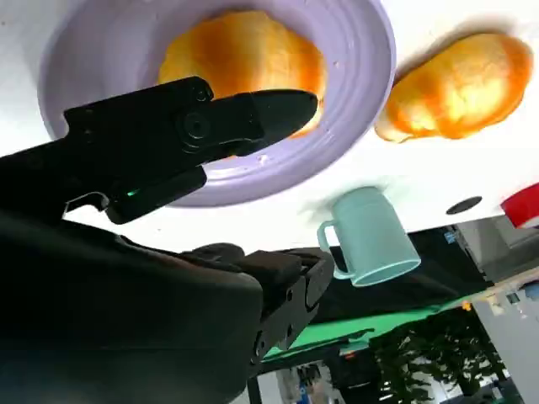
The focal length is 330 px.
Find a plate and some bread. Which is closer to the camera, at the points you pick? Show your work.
Plate: at (354, 101), depth ≈ 22.6 cm
Bread: at (244, 55), depth ≈ 14.5 cm
Comparison: 14.5 < 22.6
Closer: bread
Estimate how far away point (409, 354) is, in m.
3.707
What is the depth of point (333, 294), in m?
0.816
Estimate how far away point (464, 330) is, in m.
3.679
